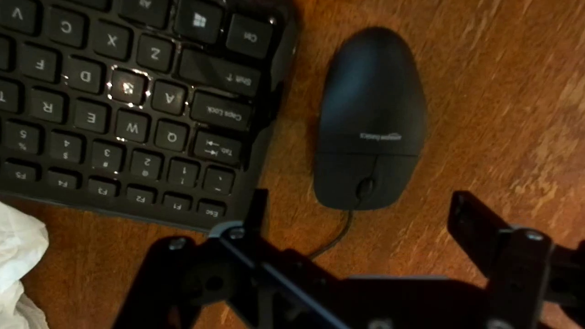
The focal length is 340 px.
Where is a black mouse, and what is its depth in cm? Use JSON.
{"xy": [369, 114], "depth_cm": 16.8}
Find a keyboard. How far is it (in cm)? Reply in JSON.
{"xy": [128, 114], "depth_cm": 16.3}
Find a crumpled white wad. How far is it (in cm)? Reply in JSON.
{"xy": [18, 246], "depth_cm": 19.1}
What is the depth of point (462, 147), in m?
0.217
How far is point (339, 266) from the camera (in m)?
0.249
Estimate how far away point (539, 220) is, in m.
0.252
